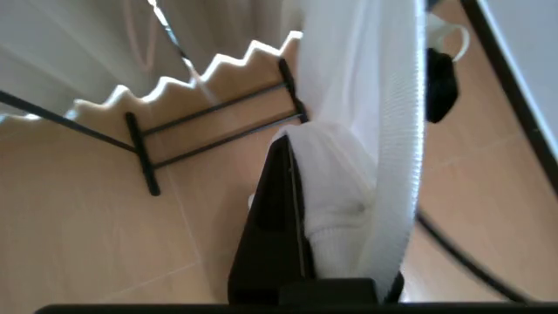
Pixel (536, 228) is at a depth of 131 centimetres.
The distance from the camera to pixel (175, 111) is 133 centimetres.
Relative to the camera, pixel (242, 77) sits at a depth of 137 centimetres.
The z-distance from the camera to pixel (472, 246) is 128 centimetres.
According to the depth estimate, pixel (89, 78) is 106 centimetres from the camera.
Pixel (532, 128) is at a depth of 135 centimetres.
